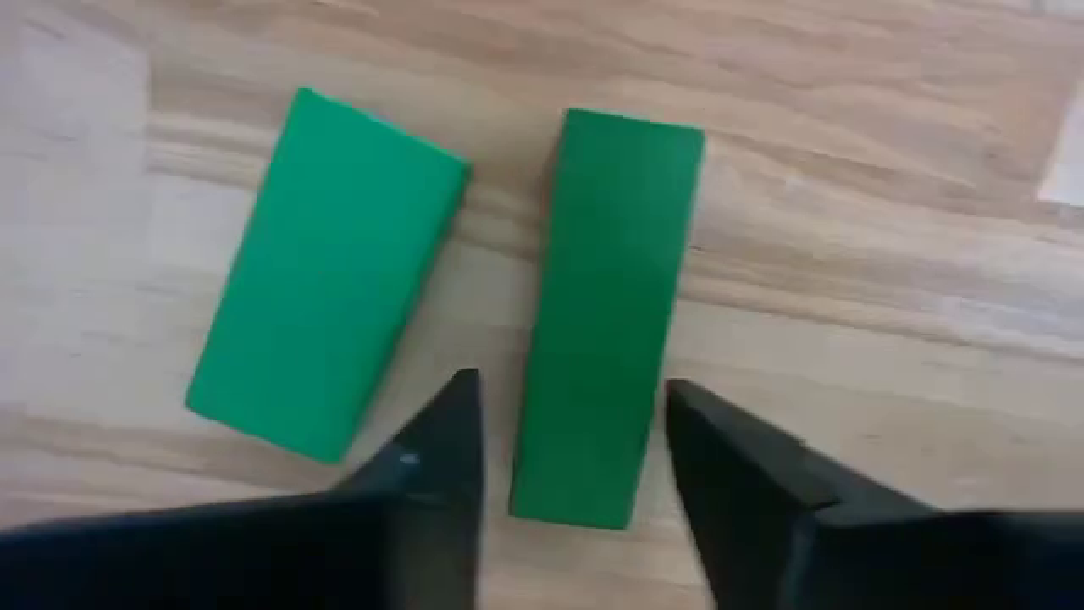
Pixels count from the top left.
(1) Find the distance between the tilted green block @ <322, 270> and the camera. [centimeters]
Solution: 9.1
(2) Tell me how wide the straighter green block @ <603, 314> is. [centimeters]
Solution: 2.3
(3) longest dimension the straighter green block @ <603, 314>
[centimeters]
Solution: 7.1
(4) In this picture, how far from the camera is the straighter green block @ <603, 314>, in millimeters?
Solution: 93
